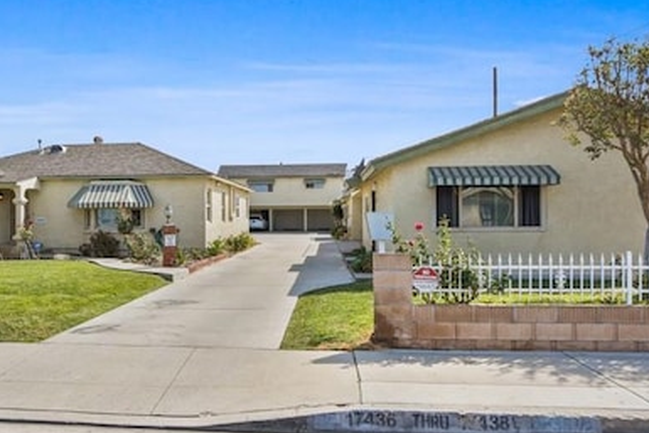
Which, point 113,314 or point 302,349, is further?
point 113,314

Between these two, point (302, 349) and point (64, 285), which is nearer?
point (302, 349)

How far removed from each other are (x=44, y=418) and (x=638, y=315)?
6.66 metres

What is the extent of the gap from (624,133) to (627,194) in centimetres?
515

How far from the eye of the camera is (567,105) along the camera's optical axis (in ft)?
38.8

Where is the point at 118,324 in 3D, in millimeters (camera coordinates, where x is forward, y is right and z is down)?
(9575, -3154, 1656)

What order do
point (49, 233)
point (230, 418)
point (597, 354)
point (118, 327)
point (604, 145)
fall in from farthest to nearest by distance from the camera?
point (49, 233)
point (604, 145)
point (118, 327)
point (597, 354)
point (230, 418)

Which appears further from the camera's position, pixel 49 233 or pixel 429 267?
pixel 49 233

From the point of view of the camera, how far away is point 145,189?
2226 centimetres

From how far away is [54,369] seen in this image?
6917mm

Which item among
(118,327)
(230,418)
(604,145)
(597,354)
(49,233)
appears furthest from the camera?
(49,233)

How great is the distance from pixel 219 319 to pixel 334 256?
12.9 meters

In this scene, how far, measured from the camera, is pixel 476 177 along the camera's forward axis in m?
15.0

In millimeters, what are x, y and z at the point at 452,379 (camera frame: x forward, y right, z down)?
(6650, 1283, 1660)

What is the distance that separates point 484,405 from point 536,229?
10.4 m

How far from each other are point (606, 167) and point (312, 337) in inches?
399

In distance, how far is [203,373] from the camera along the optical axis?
688 cm

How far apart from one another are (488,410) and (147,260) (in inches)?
584

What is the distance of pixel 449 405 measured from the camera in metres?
5.80

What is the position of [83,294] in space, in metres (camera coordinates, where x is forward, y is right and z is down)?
(12.00, -4.65, 1.50)

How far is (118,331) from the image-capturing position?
9.04 metres

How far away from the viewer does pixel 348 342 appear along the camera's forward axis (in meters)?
8.12

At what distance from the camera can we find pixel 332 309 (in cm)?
1041
